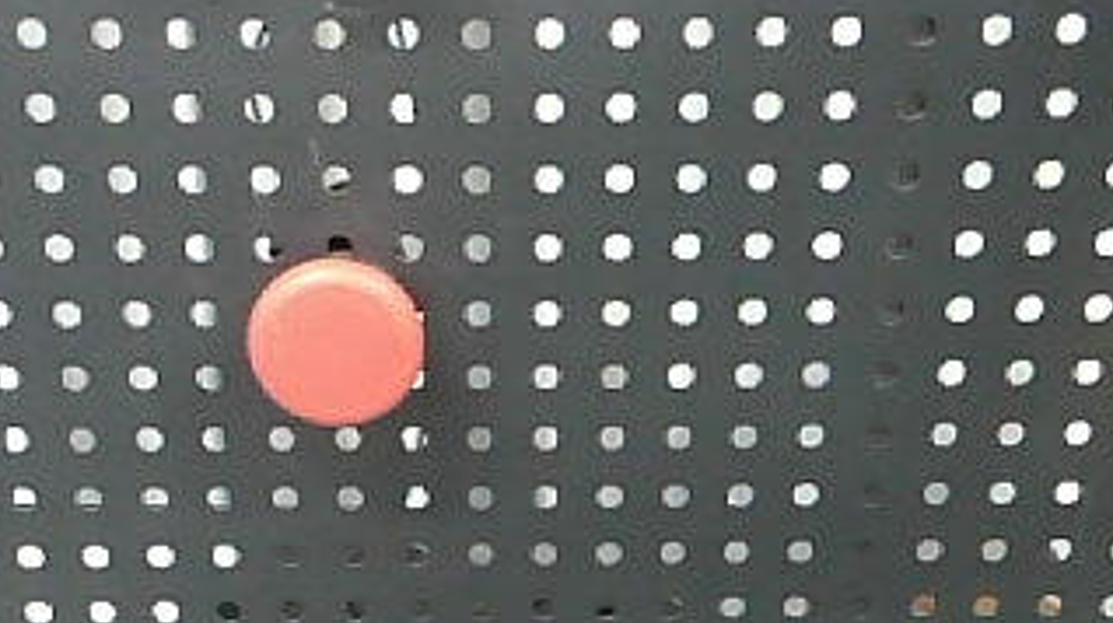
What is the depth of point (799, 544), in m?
0.42
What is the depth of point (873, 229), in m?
0.39
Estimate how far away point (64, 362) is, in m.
0.40
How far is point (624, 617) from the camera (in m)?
0.43
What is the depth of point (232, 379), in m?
0.40
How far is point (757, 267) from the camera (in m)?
0.39
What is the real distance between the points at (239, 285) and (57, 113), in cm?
5.4
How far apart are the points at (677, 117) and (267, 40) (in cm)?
9.0
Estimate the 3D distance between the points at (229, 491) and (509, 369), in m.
0.07
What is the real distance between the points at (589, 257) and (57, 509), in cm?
14.2
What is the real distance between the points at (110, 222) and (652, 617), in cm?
16.2
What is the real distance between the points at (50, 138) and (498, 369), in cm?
11.2
